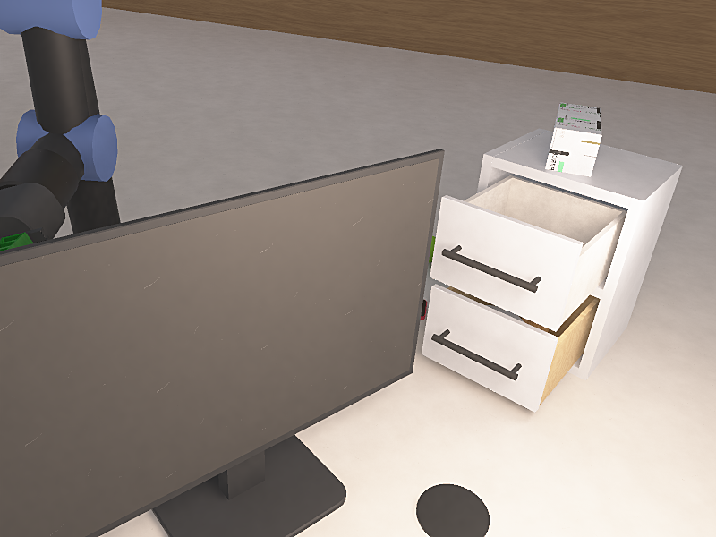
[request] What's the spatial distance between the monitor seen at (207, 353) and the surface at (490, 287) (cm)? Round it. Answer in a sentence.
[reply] Measured point to point, the monitor seen at (207, 353) and the surface at (490, 287) are 46 cm apart.
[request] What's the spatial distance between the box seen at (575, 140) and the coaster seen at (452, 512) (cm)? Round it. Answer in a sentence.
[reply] Taking depth into account, the box seen at (575, 140) and the coaster seen at (452, 512) are 59 cm apart.
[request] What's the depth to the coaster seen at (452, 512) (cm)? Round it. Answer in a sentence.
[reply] In camera coordinates, the coaster seen at (452, 512) has a depth of 82 cm.
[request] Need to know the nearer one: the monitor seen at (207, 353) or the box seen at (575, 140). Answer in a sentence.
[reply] For the monitor seen at (207, 353) versus the box seen at (575, 140), closer to the camera is the monitor.
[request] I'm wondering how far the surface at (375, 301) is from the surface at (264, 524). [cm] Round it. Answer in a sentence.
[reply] Measured point to point, the surface at (264, 524) and the surface at (375, 301) are 31 cm apart.
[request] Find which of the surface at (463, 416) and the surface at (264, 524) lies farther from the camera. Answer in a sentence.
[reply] Of the surface at (463, 416) and the surface at (264, 524), the more remote from the camera is the surface at (463, 416).
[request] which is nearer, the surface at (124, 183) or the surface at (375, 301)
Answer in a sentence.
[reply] Comparing the surface at (124, 183) and the surface at (375, 301), the smaller distance from the camera belongs to the surface at (375, 301).
